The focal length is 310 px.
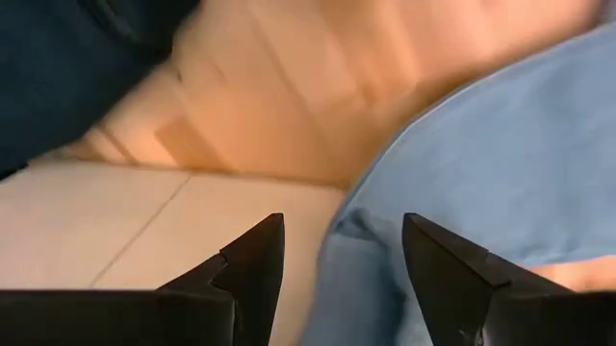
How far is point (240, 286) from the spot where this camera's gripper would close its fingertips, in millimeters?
54

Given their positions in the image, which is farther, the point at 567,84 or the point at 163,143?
the point at 163,143

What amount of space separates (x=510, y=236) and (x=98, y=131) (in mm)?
365

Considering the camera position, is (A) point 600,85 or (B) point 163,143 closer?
(A) point 600,85

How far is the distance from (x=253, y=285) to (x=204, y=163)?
230mm

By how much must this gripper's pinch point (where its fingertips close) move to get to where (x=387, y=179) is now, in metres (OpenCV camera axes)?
(0.044, -0.015, 0.118)

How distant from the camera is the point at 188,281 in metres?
0.061

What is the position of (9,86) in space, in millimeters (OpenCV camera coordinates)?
(-204, -59, 209)

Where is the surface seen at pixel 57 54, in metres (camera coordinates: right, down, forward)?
(-0.166, -0.078, 0.201)

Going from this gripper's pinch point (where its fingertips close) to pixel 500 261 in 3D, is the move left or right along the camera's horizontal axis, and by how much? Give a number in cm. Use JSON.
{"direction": "right", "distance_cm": 3.2}

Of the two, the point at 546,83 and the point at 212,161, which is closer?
the point at 546,83

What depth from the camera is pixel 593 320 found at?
0.041 m

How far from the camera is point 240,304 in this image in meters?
0.062

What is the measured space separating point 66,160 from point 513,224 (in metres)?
0.405

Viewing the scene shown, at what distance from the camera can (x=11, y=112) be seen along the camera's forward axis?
21.7 cm

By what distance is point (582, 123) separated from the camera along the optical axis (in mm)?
207

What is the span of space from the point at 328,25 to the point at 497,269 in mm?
197

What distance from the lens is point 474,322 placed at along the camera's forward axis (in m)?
0.065

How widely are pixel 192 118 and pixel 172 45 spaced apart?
59 mm

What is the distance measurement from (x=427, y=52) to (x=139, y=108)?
0.233 meters

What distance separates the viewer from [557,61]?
19.2 cm

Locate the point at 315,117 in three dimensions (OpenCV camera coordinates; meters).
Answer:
(0.003, -0.045, 0.249)

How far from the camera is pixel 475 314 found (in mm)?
65

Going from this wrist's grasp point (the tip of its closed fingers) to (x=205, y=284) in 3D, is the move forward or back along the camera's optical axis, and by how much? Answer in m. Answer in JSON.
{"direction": "back", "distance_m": 0.049}

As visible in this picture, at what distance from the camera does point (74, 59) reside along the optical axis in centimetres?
20.3
